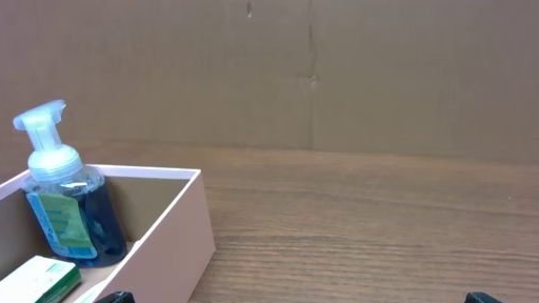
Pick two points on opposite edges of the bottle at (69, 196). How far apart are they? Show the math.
Physical span: about 16.9 cm
Edge pixels: (28, 112), (103, 266)
Span in pixels = sqrt((103 - 28)^2 + (266 - 112)^2) = 171 px
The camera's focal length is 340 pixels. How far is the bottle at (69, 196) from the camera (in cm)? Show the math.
Distance = focal length * physical span / span in pixels = 340 * 16.9 / 171 = 33.6 cm
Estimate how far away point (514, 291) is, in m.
0.328
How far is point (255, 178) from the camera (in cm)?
54.4
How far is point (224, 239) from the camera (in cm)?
41.2
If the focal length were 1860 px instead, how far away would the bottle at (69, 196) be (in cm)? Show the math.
Distance = focal length * physical span / span in pixels = 1860 * 16.9 / 171 = 183.8 cm
